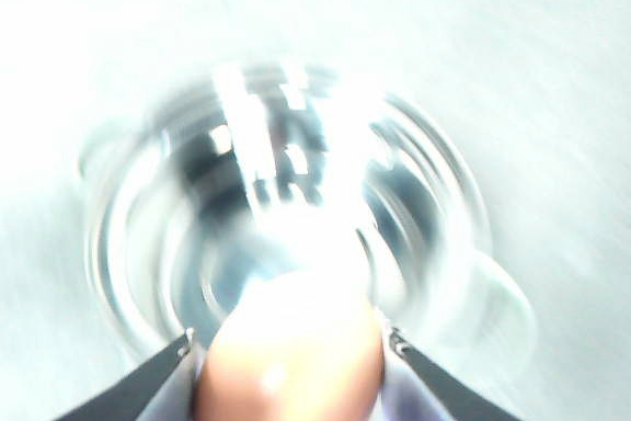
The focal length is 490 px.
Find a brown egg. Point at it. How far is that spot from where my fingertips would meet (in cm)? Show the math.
Where the fingertips would meet: pixel (288, 342), depth ≈ 13.4 cm
Brown egg: pixel (291, 375), depth ≈ 10.6 cm
Forward = object depth − fingertip depth = 10.6 − 13.4 = -2.8 cm
Right of the fingertips ≈ 0.1 cm
Down from the fingertips ≈ 0.2 cm
Total distance = √(forward² + right² + down²) = √((-2.8)² + 0.1² + 0.2²) = 2.8 cm
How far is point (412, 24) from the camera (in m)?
0.519
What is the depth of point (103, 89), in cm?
50.5
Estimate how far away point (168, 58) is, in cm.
51.7
